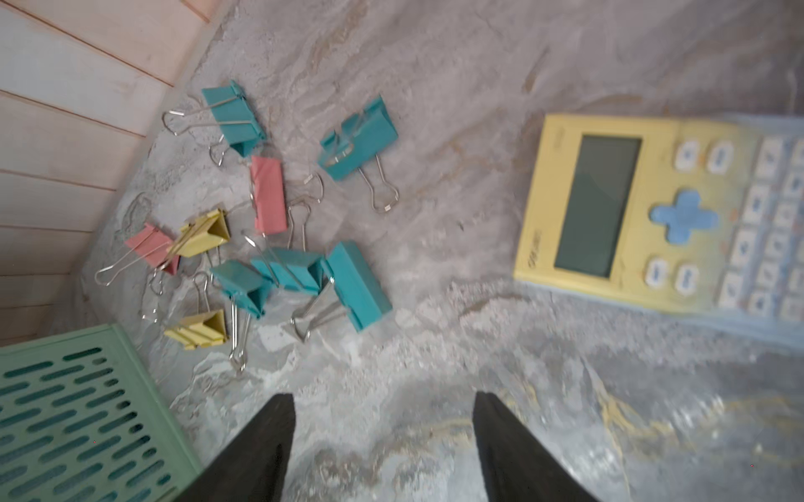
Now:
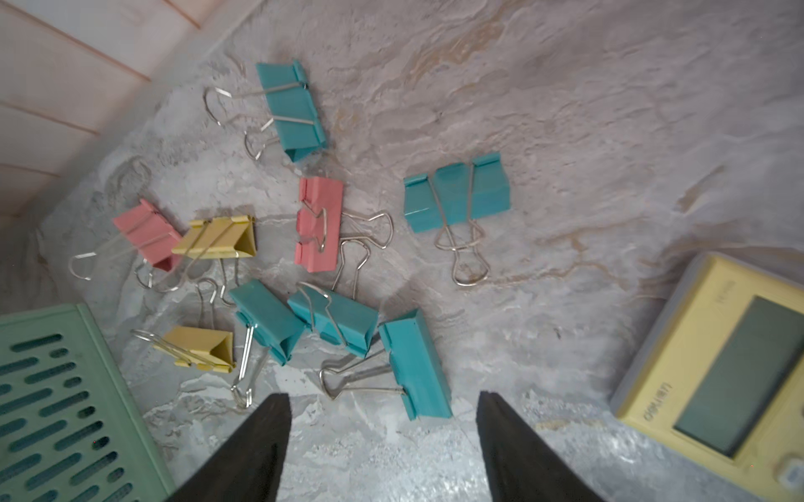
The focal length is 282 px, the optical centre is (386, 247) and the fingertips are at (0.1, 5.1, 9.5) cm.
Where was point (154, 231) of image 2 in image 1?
[156, 243]
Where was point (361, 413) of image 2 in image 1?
[328, 348]
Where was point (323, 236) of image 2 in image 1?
[272, 205]
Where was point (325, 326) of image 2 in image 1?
[286, 278]
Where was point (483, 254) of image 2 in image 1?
[390, 181]
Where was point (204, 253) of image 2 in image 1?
[188, 245]
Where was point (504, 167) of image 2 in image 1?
[388, 106]
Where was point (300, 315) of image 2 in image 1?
[265, 274]
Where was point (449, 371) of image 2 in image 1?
[387, 288]
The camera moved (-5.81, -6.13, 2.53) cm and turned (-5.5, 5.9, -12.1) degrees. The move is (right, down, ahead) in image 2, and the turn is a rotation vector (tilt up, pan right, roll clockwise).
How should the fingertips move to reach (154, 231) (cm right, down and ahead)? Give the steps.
Same point in image 1: (156, 243)
Lens distortion: small
Corrected for the turn = (156, 243) rotated by (5.5, -5.9, 12.1) degrees = (109, 157)
Shift in y = 157 - 231 = -74 px
Pixels from centre = 157 - 247 = -90 px
Depth = (focal length * move down - pixels from centre * move ahead) / shift = (282 * (-6.13) - (-90) * 2.53) / (-74) = (-1728.66 - (-227.7)) / (-74) = -1500.96 / (-74) = 20.3 cm
Right of the camera = (x - centre x) * depth / focal length = (154 - 386) * 20.3 / 282 = -16.7 cm
Down from the camera = (y - centre y) * depth / focal length = (231 - 247) * 20.3 / 282 = -1.2 cm
Offset = (right, down, depth) - fingertips = (-16.7, -1.2, 20.3) - (0.1, 5.1, 9.5) = (-16.8, -6.3, 10.8) cm
Would closing now pinch that exact spot? no
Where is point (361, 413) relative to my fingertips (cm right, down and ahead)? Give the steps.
Same point in image 1: (328, 348)
Lens distortion: small
Corrected for the turn = (328, 348) rotated by (5.5, -5.9, 12.1) degrees = (282, 304)
Shift in y = 304 - 413 = -109 px
Pixels from centre = 304 - 247 = 57 px
Depth = (focal length * move down - pixels from centre * move ahead) / shift = (282 * (-6.13) - 57 * 2.53) / (-109) = (-1728.66 - 144.21) / (-109) = -1872.87 / (-109) = 17.2 cm
Right of the camera ~ -1.5 cm
Down from the camera ~ 9.5 cm
Offset = (right, down, depth) - fingertips = (-1.5, 9.5, 17.2) - (0.1, 5.1, 9.5) = (-1.6, 4.4, 7.7) cm
Would closing now pinch that exact spot? no
